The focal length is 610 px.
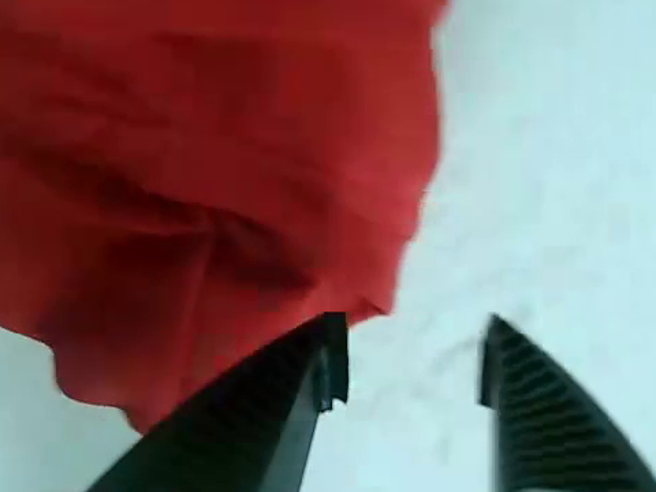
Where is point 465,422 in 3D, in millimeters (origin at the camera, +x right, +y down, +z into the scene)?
(44, 57, 195)

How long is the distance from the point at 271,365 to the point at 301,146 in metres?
0.068

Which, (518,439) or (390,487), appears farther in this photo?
(390,487)

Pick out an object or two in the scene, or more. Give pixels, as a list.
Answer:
- red cloth (176, 125)

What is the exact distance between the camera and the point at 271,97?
0.161m

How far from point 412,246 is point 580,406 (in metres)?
0.085

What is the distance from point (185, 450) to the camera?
0.094 metres

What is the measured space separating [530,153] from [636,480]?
0.332 ft

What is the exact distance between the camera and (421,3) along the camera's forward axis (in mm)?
153

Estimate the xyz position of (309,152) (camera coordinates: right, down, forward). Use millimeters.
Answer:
(-5, -25, 164)

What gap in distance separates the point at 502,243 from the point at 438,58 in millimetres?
55

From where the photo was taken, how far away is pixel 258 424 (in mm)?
100

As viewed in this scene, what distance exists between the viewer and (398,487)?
20.6 cm

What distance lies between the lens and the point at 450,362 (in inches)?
7.40

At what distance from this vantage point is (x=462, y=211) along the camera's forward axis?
0.560 feet

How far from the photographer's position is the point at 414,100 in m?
0.161

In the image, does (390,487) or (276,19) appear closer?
(276,19)

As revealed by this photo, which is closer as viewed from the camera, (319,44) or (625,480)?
(625,480)
